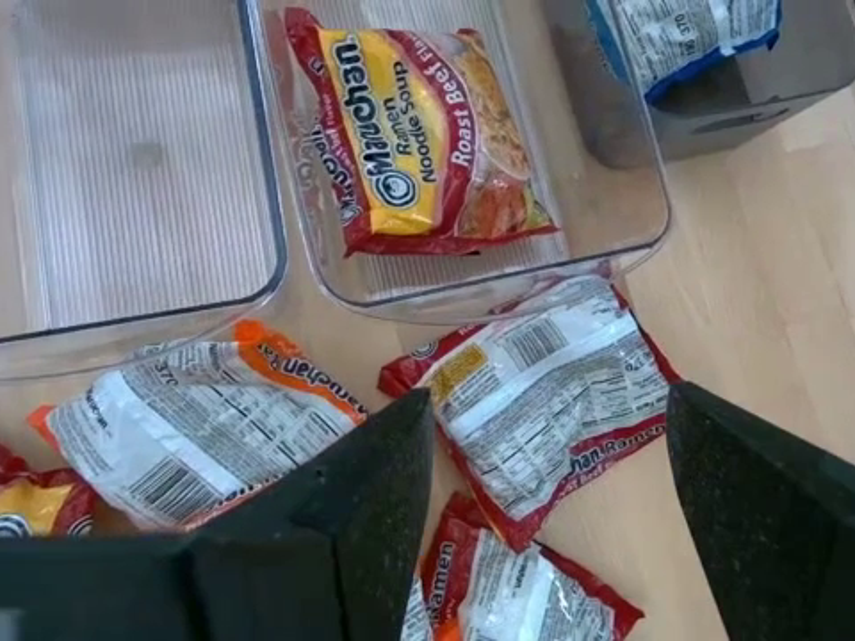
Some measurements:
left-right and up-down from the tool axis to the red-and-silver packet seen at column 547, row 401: 2 cm right, then 9 cm down
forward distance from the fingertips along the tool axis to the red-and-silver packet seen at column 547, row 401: 17 cm
